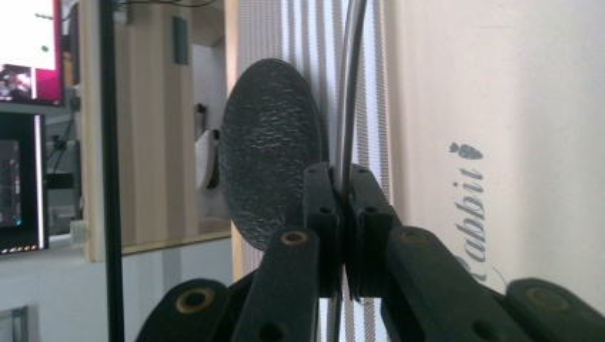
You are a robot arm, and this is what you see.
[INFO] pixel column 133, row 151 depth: 1254 mm
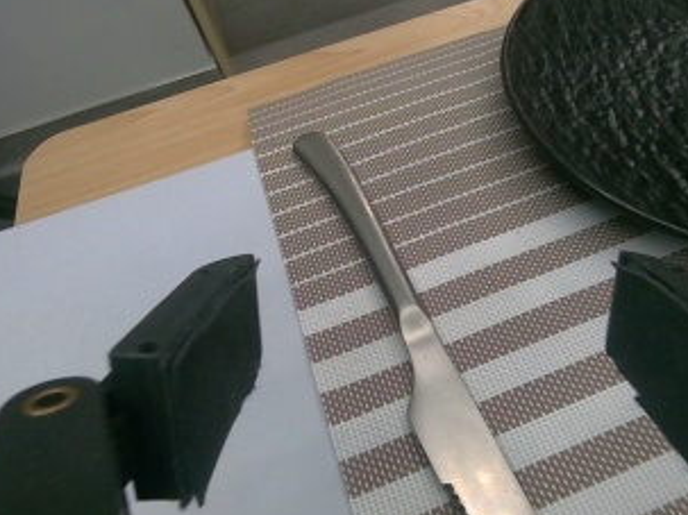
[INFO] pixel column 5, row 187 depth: 1274 mm
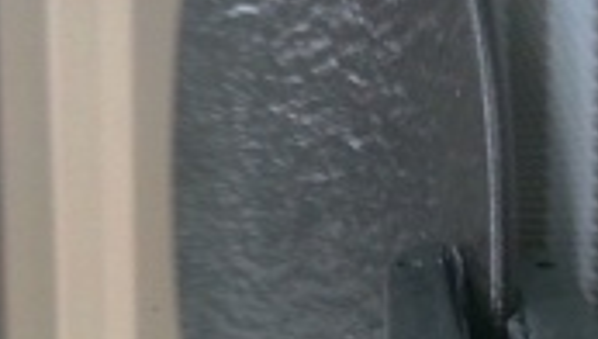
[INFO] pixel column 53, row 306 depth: 1209 mm
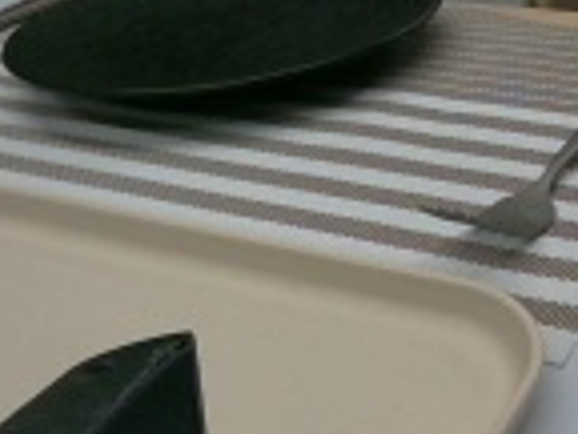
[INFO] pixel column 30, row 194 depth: 336 mm
